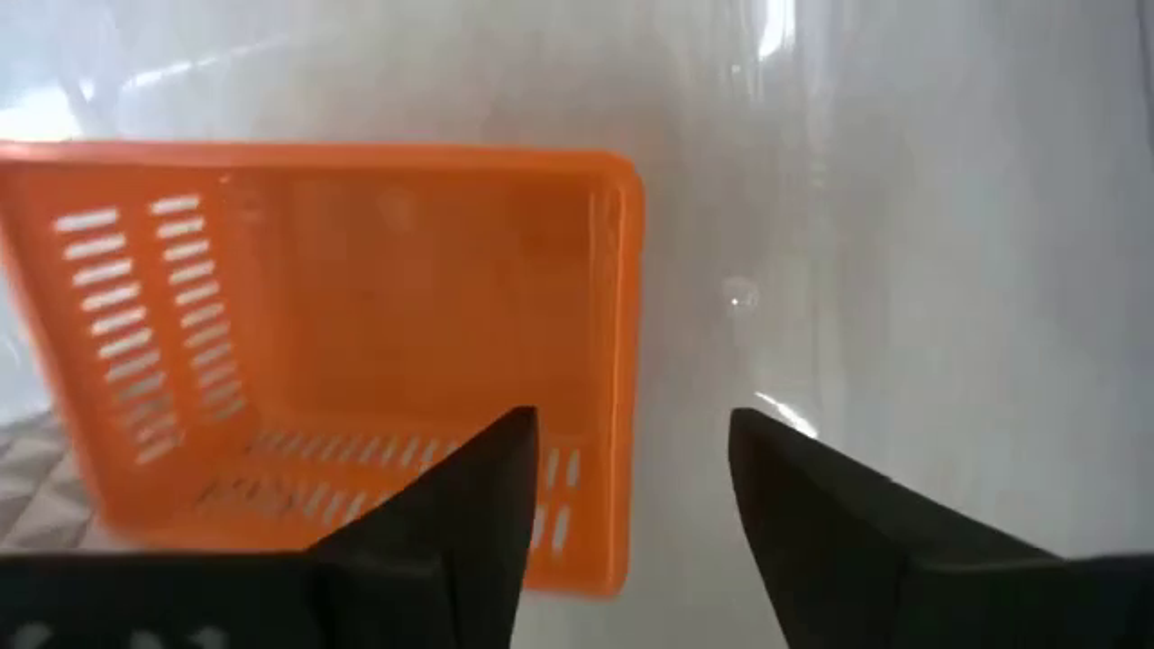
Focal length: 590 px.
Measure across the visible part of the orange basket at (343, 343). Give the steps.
Physical size ≈ 15.1 cm
Opposite edges: (33, 349), (635, 374)
Size in the image = √((635 - 33)² + (374 - 349)²) = 603 px
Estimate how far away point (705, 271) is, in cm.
18.4
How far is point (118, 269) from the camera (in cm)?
16.1
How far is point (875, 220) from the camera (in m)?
0.171
